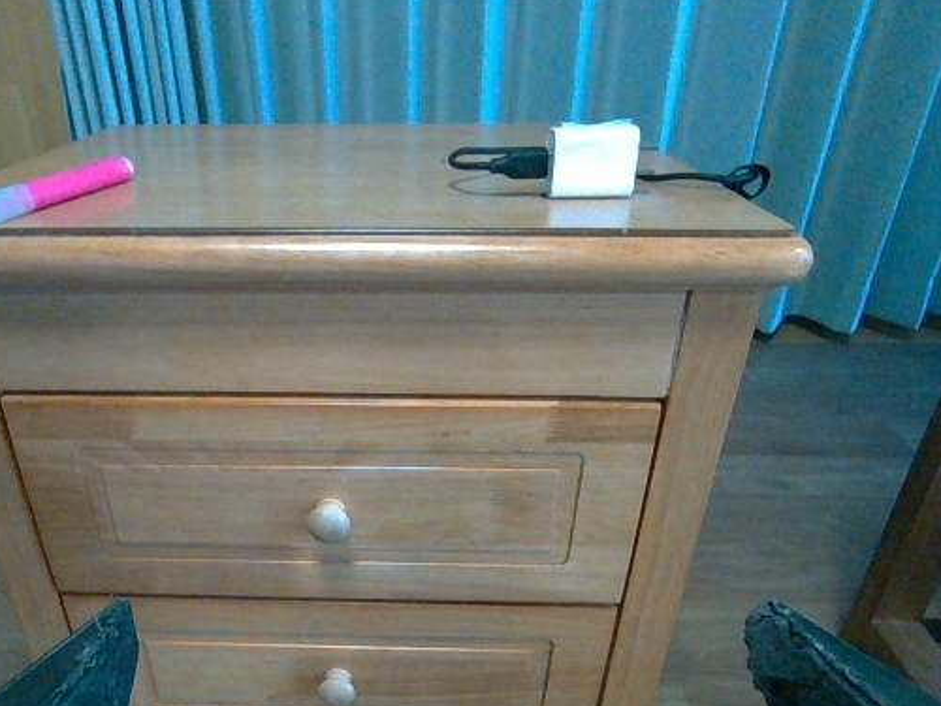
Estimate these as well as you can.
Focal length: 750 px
So how long's the drawer located at (187, 497)?
The longest side of the drawer located at (187, 497) is approximately 14.6in.
What's the white charger block located at (591, 159)'s width?
From the image, the width of the white charger block located at (591, 159) is estimated at 1.9in.
Quick one: depth of the drawer located at (187, 497)?
The camera depth at the drawer located at (187, 497) is 17.9in.
